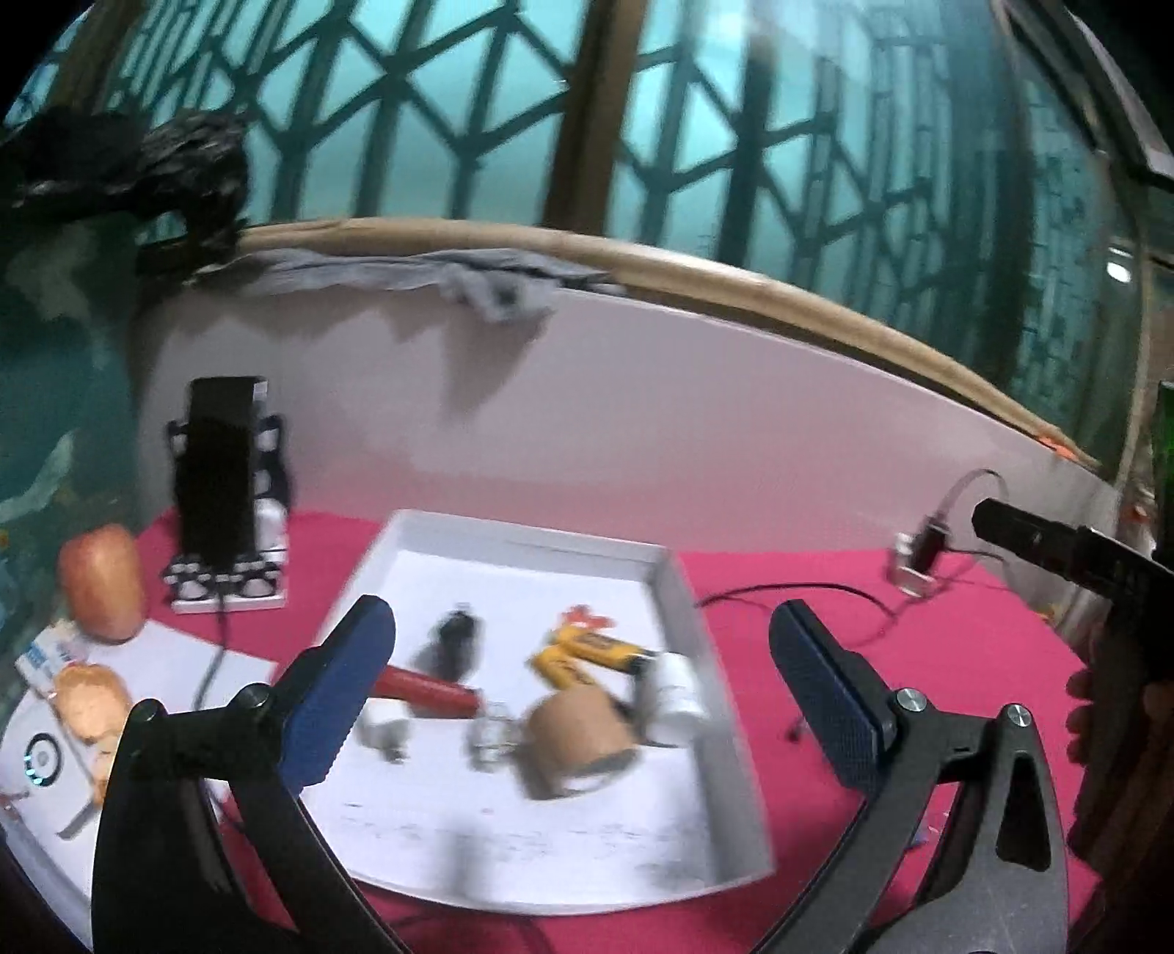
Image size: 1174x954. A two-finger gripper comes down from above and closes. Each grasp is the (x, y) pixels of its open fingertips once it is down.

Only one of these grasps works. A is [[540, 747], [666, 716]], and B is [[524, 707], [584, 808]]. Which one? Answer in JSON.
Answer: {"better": "B", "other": "blocked"}

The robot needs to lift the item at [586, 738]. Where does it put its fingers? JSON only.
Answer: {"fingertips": [[538, 696], [627, 798]]}

